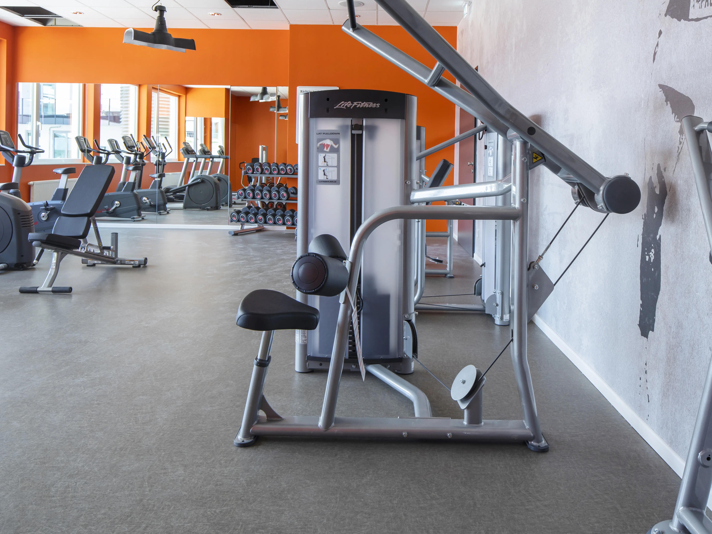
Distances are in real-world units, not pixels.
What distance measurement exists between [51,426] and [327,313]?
1.20m

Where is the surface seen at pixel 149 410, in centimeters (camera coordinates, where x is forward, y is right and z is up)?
(234, -79, -55)

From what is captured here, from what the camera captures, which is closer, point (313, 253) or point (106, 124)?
point (313, 253)

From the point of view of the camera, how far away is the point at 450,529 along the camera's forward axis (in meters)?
1.54

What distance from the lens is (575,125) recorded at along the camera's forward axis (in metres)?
2.91

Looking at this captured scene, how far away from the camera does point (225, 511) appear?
163 cm

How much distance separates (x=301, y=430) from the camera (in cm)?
204

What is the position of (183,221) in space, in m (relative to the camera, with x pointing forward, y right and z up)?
(9.63, -2.70, 0.72)

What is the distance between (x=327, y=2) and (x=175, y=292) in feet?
15.6

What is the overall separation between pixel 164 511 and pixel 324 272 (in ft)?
2.52

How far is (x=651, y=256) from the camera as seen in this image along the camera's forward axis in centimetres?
202

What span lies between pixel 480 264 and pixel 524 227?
14.5ft

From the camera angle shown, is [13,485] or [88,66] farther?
[88,66]

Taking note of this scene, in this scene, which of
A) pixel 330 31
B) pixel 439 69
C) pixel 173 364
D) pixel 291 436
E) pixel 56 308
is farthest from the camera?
pixel 330 31

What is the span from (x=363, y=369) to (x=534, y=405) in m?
0.62

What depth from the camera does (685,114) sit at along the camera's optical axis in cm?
178

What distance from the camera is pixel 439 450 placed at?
2.01 meters

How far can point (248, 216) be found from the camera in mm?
8238

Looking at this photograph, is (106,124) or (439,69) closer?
(439,69)

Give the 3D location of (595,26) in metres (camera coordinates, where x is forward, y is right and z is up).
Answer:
(2.60, 1.05, 1.05)

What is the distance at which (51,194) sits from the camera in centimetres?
969

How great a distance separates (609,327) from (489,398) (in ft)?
1.88

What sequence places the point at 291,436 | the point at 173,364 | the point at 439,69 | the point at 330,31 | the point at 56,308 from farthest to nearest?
the point at 330,31
the point at 56,308
the point at 173,364
the point at 291,436
the point at 439,69
